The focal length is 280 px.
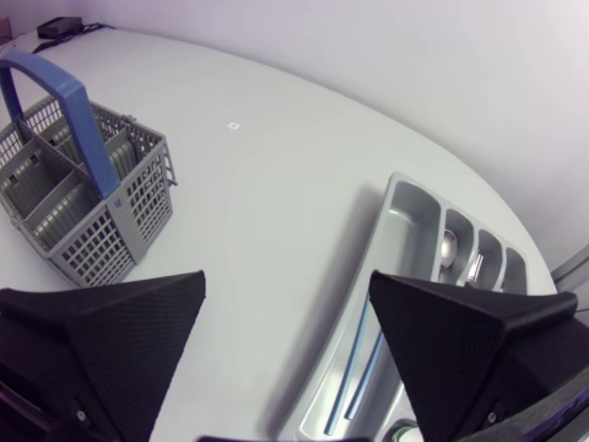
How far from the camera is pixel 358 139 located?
1.618 ft

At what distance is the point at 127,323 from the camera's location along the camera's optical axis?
54 millimetres

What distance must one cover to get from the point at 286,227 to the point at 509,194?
0.638 meters

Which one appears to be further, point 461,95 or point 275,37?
point 275,37

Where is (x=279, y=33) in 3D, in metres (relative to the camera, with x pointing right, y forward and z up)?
(-0.034, 0.541, 0.432)

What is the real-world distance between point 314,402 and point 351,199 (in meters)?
0.274

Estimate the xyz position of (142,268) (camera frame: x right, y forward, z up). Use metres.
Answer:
(-0.163, 0.268, -0.053)

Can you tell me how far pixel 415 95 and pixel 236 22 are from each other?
46.3 cm

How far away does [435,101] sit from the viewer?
0.522 metres

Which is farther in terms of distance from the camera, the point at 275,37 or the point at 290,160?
the point at 275,37

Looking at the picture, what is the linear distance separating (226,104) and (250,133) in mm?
92

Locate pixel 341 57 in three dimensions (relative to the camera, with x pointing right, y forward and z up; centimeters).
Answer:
(10.6, 53.5, 36.1)

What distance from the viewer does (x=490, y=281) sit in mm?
330

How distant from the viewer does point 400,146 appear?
1.694 ft

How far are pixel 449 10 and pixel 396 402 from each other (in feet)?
2.063

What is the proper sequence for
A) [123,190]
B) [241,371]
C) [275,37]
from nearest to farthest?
[123,190] < [241,371] < [275,37]

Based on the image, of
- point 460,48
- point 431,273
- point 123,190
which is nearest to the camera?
point 123,190

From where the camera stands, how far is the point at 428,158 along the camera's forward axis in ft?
1.703

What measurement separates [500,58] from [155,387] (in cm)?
67.2

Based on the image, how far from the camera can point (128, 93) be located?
17.04 inches

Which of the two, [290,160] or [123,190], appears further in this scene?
[290,160]

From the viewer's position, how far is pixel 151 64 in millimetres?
513

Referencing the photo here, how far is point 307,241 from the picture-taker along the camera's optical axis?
1.114ft
